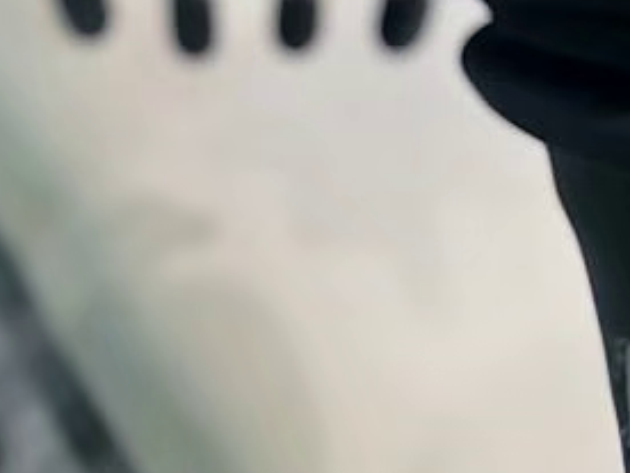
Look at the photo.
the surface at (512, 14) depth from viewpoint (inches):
3.1
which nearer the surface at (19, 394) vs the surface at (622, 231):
surface at (622, 231)
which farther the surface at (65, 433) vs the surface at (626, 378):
surface at (65, 433)
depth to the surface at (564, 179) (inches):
3.7
